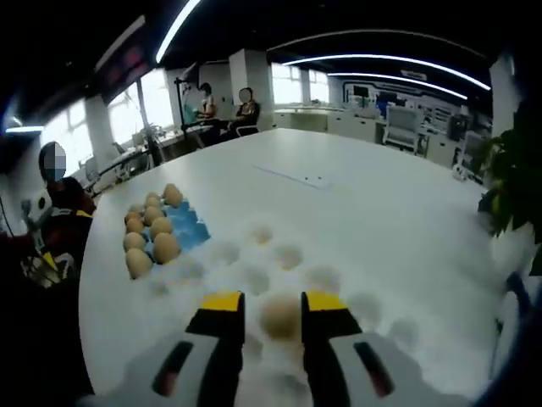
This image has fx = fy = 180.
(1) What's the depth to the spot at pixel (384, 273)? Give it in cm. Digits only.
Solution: 19
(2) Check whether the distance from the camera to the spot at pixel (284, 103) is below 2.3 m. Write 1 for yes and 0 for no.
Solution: 0
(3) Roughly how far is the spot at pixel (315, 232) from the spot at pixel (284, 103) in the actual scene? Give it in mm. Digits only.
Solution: 6025
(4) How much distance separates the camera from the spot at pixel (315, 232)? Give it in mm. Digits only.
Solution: 277
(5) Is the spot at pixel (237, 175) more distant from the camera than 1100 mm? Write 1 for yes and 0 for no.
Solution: 0
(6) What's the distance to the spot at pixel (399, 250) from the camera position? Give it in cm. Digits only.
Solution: 22
